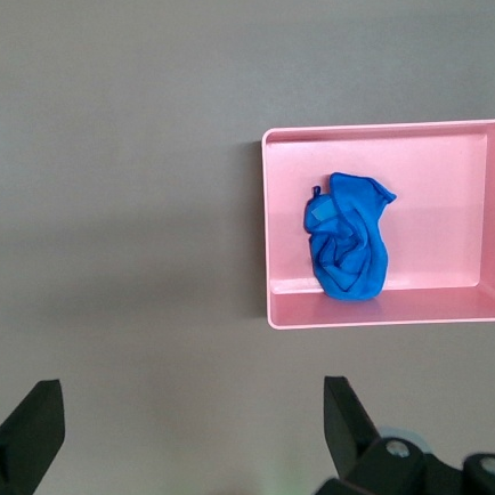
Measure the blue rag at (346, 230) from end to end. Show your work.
Actual size ≈ 16.7 cm
Opposite edges: (339, 298), (353, 175)
Size in the image = sqrt((353 - 339)^2 + (298 - 175)^2) = 124 px
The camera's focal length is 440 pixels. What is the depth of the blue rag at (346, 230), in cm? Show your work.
Depth = focal length * actual size / size in the image = 440 * 16.7 / 124 = 59.3 cm
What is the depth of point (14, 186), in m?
0.615
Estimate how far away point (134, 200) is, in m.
0.613
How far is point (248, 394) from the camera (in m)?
0.658
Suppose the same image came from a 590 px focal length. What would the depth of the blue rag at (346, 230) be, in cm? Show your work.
Depth = focal length * actual size / size in the image = 590 * 16.7 / 124 = 79.5 cm
